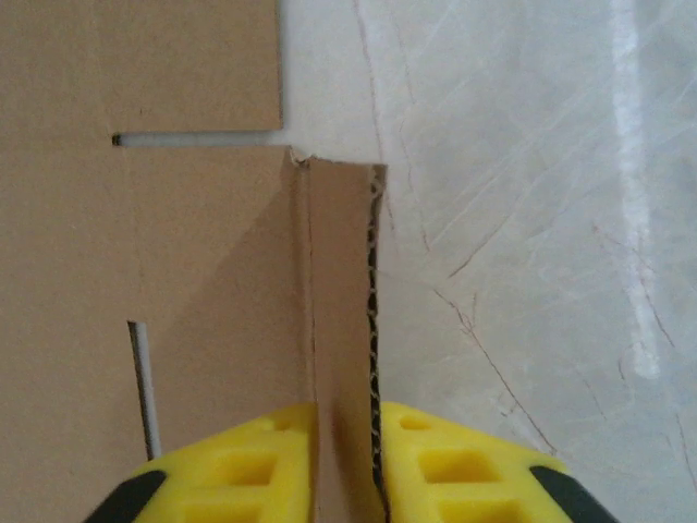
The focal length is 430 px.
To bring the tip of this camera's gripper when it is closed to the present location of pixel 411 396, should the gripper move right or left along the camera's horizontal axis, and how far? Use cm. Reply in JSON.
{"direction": "right", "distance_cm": 1.7}

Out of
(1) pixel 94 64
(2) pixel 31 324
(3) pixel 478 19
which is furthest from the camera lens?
(2) pixel 31 324

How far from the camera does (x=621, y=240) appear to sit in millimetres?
94

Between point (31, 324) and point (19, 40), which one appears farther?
point (31, 324)

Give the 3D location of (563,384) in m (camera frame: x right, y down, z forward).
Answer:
(0.054, 0.030, 0.104)

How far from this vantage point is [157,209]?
0.382ft

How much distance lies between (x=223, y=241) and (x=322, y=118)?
0.041 metres

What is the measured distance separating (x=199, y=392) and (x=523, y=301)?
94 millimetres

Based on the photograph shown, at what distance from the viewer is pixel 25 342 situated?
13.9 centimetres

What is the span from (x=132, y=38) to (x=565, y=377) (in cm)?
13.7

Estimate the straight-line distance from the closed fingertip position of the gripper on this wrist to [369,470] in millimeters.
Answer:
27

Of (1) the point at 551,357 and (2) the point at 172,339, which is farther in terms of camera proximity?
(2) the point at 172,339

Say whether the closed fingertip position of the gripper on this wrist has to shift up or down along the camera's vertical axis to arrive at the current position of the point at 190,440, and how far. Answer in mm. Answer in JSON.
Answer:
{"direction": "down", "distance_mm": 20}

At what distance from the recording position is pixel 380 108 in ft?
0.322

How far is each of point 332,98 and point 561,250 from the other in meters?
0.063

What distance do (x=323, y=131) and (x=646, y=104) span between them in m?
0.069

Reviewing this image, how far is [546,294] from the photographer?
0.328ft

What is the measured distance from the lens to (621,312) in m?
0.097

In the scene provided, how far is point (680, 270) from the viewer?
0.093m

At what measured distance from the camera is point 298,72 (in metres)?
0.100

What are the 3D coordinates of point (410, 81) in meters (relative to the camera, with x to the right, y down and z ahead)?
(0.015, -0.041, 0.095)

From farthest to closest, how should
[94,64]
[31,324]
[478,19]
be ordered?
[31,324], [94,64], [478,19]

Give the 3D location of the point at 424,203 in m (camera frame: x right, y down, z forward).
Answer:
(0.019, -0.014, 0.101)

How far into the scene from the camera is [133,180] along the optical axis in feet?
0.380

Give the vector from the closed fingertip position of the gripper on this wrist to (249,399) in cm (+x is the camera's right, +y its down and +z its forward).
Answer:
(-2.8, 0.5, 3.1)

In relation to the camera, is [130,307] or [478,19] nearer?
[478,19]

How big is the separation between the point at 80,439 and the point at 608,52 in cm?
18.5
